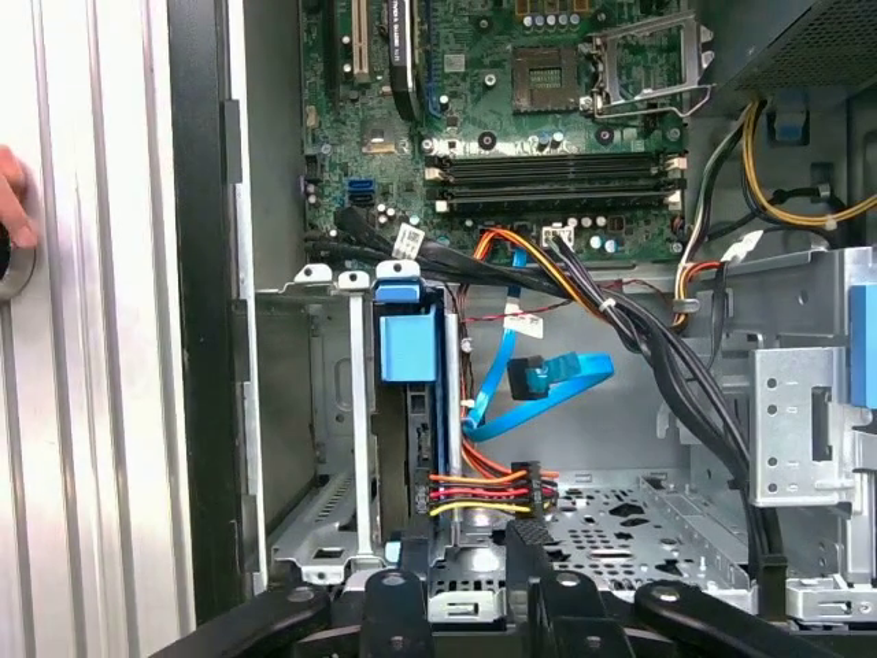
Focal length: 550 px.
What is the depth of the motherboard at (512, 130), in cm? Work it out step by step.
Actual size ≈ 24.3 cm
Edges: (306, 130), (684, 130)
Apparent size = 684 − 306 = 378 px
Distance = focal length × actual size / apparent size = 550 × 24.3 / 378 = 35.4 cm
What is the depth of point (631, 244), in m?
0.347
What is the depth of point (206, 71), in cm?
20.0
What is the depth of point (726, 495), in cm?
30.9
